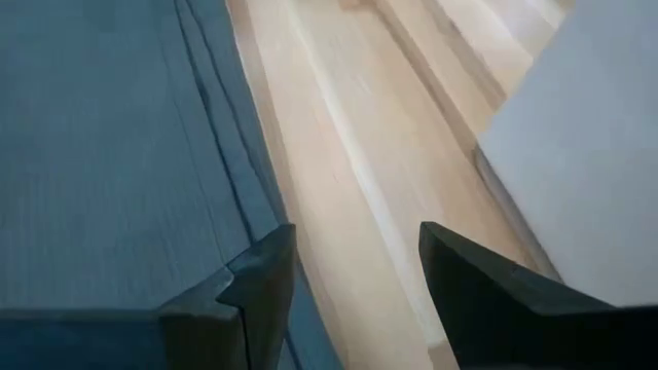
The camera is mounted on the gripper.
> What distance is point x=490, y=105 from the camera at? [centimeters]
Approximately 23.0 centimeters.
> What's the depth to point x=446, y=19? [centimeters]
Approximately 27.1 centimeters.
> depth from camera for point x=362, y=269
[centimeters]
Approximately 16.8 centimeters.
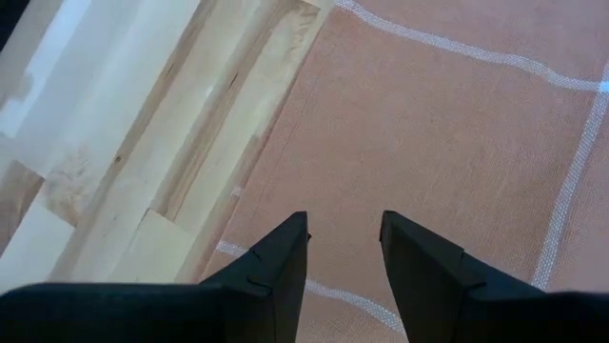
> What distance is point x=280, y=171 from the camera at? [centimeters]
Approximately 20.9 centimeters.
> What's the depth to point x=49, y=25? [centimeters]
Approximately 24.9 centimeters.
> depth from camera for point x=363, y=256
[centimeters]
Approximately 19.6 centimeters.
